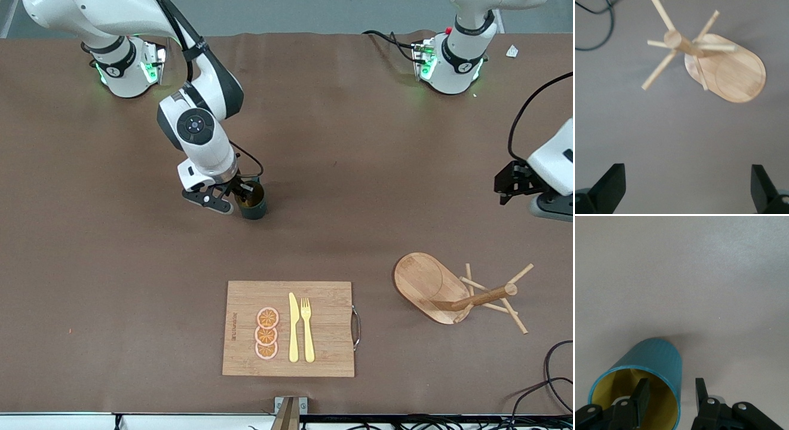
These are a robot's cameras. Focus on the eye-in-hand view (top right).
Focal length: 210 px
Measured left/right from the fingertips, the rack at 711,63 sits 0.04 metres to the right.
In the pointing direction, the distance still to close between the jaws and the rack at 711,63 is 0.40 metres.
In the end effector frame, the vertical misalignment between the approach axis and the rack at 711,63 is 0.11 metres up.
